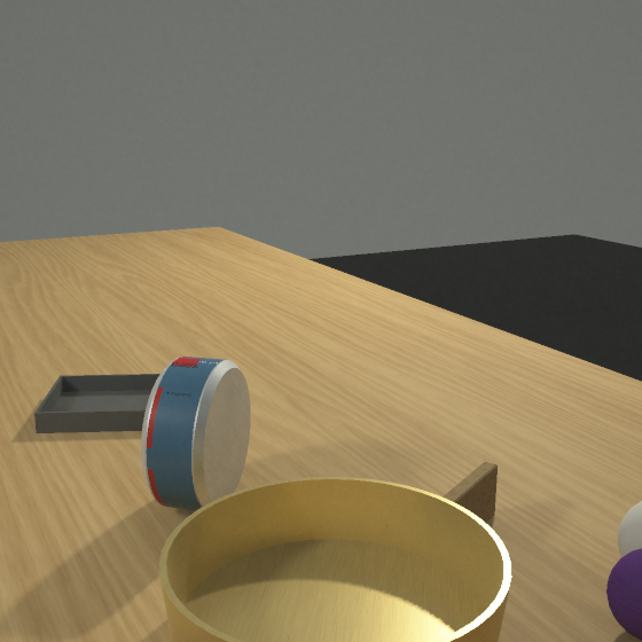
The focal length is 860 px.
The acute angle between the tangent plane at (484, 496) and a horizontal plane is 90°.
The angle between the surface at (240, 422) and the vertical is 0°.
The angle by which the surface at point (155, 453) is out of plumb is 6°.
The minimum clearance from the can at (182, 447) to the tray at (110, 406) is 7.2 cm.
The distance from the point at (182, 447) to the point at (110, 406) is 21.5 cm.
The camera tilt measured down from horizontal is 15°.
